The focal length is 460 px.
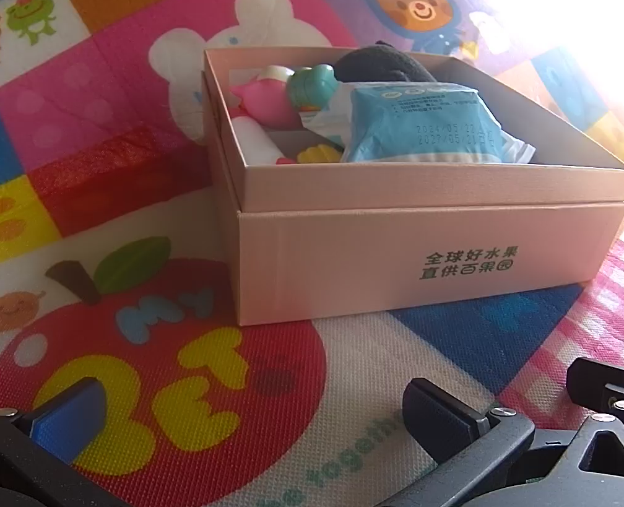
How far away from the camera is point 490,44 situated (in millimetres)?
414

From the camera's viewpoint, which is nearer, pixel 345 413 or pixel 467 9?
pixel 345 413

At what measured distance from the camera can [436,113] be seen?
0.573ft

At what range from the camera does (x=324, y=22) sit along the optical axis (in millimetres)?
367

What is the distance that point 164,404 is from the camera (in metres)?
0.149

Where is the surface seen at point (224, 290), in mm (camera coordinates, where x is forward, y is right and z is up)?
(201, -38, -16)

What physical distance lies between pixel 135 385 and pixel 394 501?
0.380 ft

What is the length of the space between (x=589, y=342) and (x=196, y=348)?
17.8 cm

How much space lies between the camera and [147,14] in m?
0.332

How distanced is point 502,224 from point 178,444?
148 mm

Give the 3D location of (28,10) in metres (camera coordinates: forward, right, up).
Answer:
(0.311, -0.240, 0.220)

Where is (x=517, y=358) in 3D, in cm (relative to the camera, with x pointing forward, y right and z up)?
(18.0, 8.8, -4.3)

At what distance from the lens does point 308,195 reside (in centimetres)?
15.3

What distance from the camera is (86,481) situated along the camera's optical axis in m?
0.066

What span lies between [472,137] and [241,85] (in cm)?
15.0

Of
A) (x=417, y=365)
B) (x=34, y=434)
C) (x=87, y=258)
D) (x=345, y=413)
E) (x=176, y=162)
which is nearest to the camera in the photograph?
(x=34, y=434)

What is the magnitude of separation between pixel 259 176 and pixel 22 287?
133 millimetres

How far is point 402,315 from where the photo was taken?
0.194m

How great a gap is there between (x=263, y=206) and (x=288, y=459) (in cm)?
8.2

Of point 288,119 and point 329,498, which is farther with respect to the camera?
point 288,119

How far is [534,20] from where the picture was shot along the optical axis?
1.499 feet

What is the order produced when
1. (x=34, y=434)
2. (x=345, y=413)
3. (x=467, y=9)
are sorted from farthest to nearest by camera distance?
(x=467, y=9), (x=345, y=413), (x=34, y=434)
